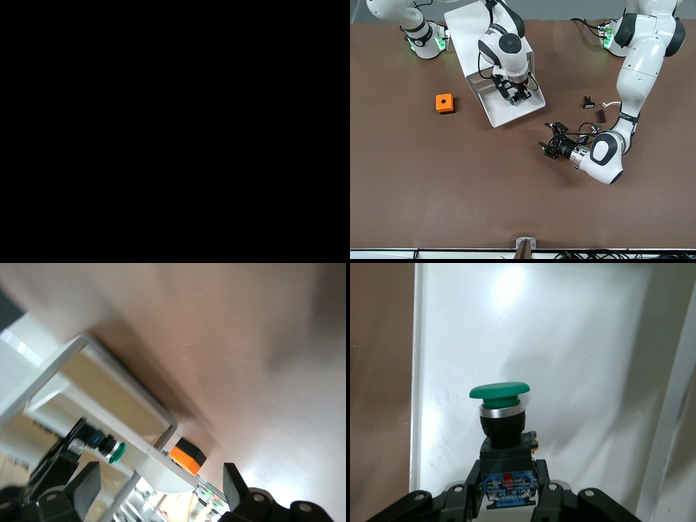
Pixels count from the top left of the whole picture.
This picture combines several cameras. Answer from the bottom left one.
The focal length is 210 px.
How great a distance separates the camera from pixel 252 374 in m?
0.16

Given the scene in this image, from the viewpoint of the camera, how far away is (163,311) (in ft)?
0.56

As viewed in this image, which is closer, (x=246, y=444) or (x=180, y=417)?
(x=246, y=444)

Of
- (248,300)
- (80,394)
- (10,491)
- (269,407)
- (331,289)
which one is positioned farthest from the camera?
(10,491)

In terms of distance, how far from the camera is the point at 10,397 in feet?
1.28

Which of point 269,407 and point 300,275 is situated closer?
point 300,275

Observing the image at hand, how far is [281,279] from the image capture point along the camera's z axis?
93mm

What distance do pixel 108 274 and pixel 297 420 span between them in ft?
0.66

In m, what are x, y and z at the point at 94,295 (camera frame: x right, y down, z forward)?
(-0.090, -0.112, 0.234)

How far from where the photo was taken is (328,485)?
0.759 feet

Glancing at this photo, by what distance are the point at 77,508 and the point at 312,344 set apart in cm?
15.5

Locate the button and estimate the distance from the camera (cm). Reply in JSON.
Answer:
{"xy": [117, 453], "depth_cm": 33.2}

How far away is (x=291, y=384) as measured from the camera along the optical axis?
142mm

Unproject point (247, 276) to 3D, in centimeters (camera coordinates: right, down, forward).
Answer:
(3.6, -5.8, 10.2)

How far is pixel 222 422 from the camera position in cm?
29.4

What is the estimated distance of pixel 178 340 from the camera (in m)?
0.19

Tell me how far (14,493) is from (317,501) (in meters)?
0.46

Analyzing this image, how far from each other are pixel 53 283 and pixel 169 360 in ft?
0.68
